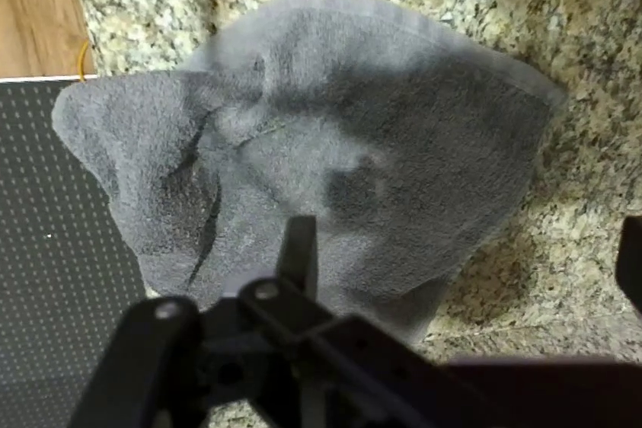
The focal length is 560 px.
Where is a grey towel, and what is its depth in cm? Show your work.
Position in the image: (363, 135)
Edge pixels: (52, 112), (526, 193)
Size in the image = sqrt((526 - 52)^2 + (193 - 112)^2) = 481 px
Actual size ≈ 35.7 cm
Depth = focal length * actual size / size in the image = 560 * 35.7 / 481 = 41.6 cm
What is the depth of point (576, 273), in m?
0.596
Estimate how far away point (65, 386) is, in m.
1.689
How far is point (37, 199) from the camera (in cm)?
134.6
